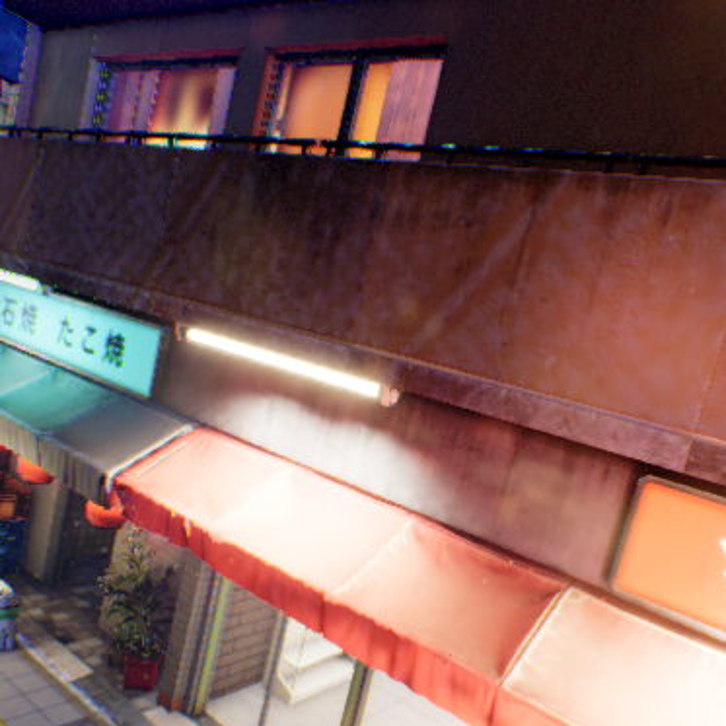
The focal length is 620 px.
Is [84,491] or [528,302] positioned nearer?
[528,302]

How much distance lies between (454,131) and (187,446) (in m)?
3.59

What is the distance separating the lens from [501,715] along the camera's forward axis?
3142mm

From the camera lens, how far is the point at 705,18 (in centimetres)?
403

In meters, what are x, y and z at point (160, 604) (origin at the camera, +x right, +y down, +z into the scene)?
(-2.27, 2.79, 7.18)

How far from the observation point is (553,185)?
3080 millimetres

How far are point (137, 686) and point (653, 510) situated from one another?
611cm

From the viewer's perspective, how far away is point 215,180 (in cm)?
476

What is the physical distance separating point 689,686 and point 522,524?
142 centimetres

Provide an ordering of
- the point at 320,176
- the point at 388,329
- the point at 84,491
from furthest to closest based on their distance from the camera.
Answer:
the point at 84,491
the point at 320,176
the point at 388,329

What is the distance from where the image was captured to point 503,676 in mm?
3224

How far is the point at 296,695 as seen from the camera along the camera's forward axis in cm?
725

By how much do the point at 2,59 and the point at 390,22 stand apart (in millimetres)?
6059

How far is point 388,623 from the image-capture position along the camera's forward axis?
371cm

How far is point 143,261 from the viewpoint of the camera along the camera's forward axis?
5.21 meters

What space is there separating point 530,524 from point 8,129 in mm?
6245

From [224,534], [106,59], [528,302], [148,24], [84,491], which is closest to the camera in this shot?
[528,302]

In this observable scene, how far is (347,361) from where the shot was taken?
3804mm

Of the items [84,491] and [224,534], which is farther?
[84,491]

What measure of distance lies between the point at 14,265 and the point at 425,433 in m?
4.37

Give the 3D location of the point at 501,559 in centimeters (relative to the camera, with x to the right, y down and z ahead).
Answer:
(95, 134, 400)

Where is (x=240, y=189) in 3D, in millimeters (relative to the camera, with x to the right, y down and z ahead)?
(-779, -1119, 4573)

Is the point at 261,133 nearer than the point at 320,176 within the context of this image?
No
